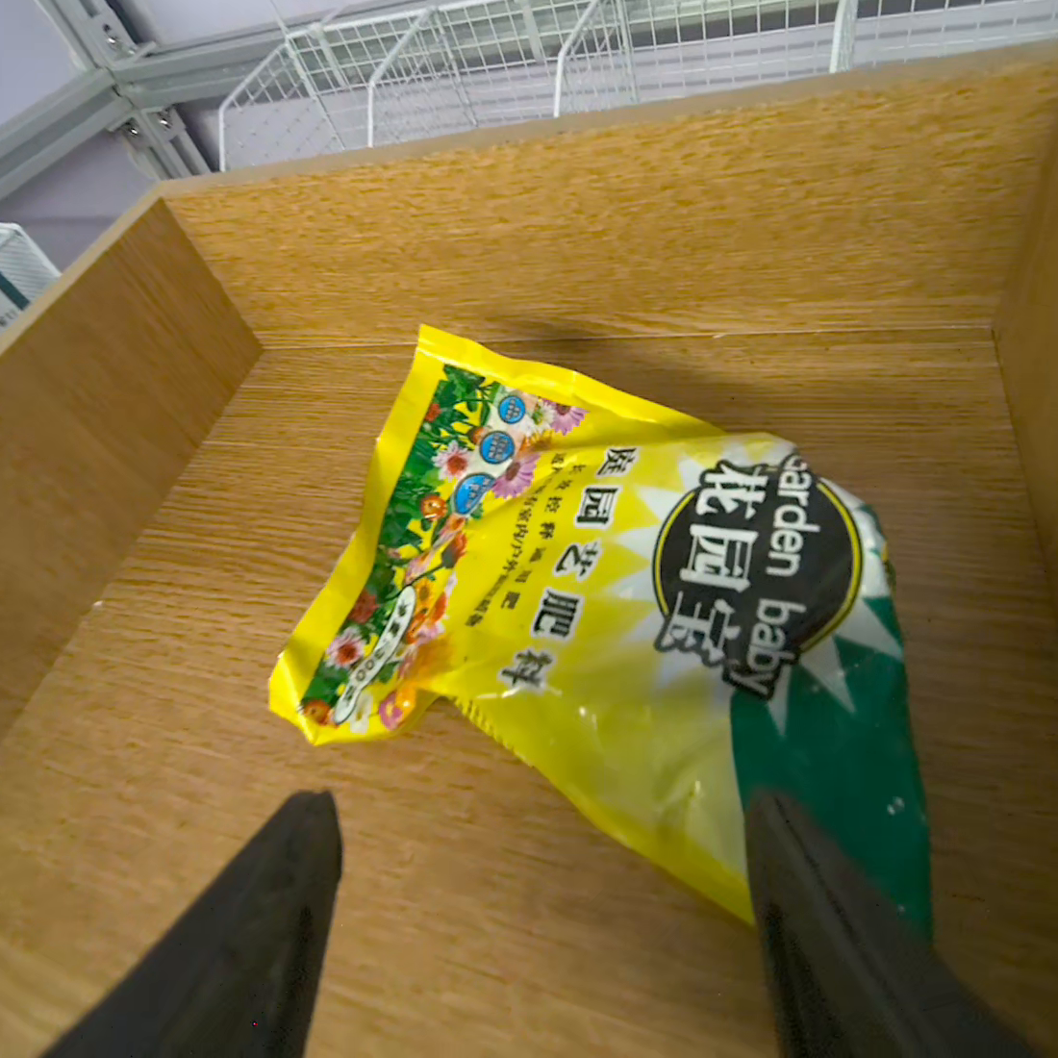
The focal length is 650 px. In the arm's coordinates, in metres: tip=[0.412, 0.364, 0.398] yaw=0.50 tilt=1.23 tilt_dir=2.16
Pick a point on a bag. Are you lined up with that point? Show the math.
Bag: at (607, 570)
Where the gripper would land, going straight down: (610, 930)
Error right in the image ≈ 0.012 m
Error up in the image ≈ 0.051 m
Image right, in the arm's axes = (cos(yaw), sin(yaw)) = (cos(0.50), sin(0.50)) = (0.878, 0.479)
Image up, in the arm's axes = (-sin(yaw), cos(yaw)) = (-0.479, 0.878)
Move = error right × image right + error up × image up = 0.012 × (0.878, 0.479) + 0.051 × (-0.479, 0.878) = (-0.014, 0.051) m
Goal = tip + move = (0.412, 0.364) + (-0.014, 0.051) = (0.398, 0.415) m
Length of the move = √((-0.014)² + 0.051²) = 0.053 m
Lined up (within 0.02 m)? 0.053 ≥ 0.02, so no
